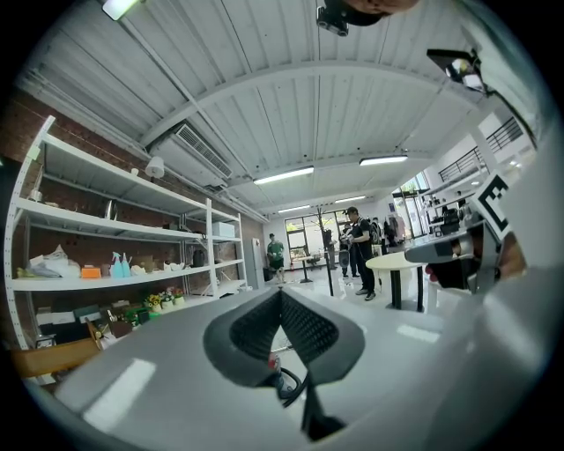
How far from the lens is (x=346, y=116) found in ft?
5.035

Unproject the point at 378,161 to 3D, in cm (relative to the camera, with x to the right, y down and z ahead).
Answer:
(188.5, -125.6, 212.3)

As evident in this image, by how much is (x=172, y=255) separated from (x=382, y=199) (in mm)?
7473

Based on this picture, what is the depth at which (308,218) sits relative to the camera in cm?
539.8

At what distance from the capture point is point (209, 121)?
1161mm

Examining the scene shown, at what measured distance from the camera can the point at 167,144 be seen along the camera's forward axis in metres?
1.171

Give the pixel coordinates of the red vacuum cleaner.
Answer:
(270, 360)

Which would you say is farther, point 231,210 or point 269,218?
point 269,218

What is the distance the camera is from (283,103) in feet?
4.287

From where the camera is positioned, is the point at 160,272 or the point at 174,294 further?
the point at 174,294

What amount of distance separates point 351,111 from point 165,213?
302.9cm

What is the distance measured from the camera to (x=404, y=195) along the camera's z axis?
5.230 metres

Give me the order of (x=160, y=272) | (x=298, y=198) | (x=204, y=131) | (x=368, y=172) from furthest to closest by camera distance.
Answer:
1. (x=298, y=198)
2. (x=368, y=172)
3. (x=204, y=131)
4. (x=160, y=272)

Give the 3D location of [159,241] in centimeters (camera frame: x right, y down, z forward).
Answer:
(-160.6, 20.9, 138.1)

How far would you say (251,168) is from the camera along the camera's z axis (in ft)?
8.437

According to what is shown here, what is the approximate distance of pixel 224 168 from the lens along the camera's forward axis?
2061 millimetres

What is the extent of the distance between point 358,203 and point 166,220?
6531 mm

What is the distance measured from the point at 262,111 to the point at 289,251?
4722 millimetres
